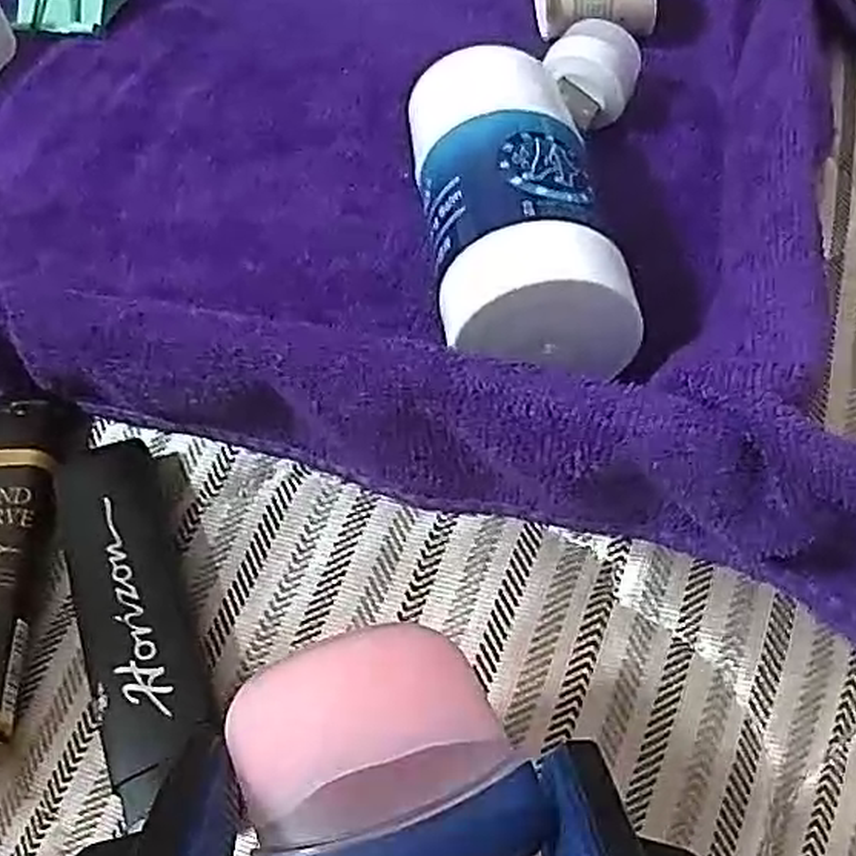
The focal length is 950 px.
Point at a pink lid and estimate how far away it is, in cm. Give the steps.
Position in the image: (372, 730)
Opposite edges: (241, 787), (478, 682)
Span in the image = √((478 − 241)² + (787 − 682)²) = 259 px
Real span ≈ 3.2 cm
Depth = focal length × real span ÷ span in the image = 950 × 3.2 ÷ 259 = 11.7 cm
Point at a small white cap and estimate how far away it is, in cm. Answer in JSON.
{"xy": [595, 57], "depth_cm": 20.5}
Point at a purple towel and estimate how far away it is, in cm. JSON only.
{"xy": [168, 225], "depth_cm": 22.2}
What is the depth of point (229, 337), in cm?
15.7
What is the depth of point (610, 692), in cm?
15.7
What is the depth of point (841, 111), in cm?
22.8
